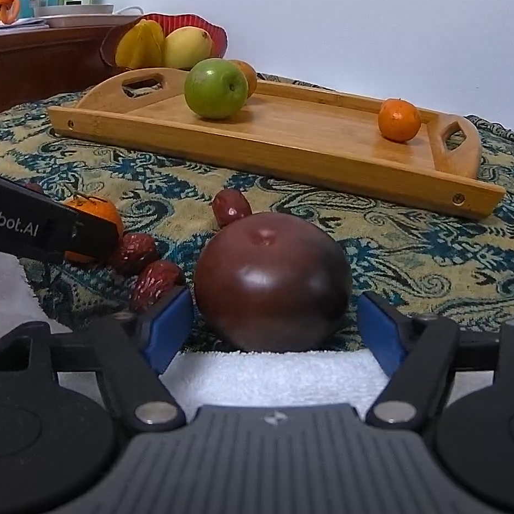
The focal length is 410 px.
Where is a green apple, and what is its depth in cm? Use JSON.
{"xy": [216, 86], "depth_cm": 35.8}
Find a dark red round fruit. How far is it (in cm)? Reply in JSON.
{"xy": [271, 279], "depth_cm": 14.2}
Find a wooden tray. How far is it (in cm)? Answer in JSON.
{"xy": [417, 172], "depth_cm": 25.6}
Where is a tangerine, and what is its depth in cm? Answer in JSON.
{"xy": [399, 120], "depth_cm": 36.7}
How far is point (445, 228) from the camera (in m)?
0.248
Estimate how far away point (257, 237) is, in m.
0.154
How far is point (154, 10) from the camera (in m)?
0.851
